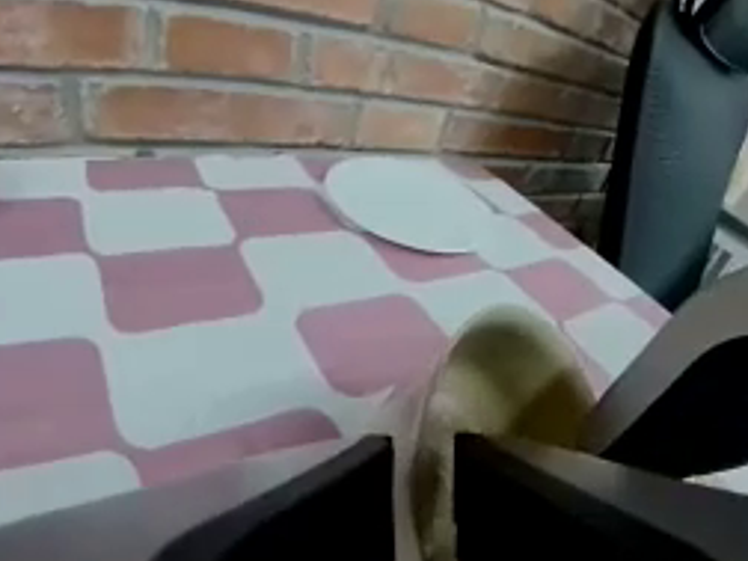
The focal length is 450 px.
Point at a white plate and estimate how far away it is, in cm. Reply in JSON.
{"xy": [417, 206], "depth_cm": 40.3}
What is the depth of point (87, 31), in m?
0.266
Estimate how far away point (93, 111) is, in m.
0.298
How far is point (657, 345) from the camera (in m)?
0.129
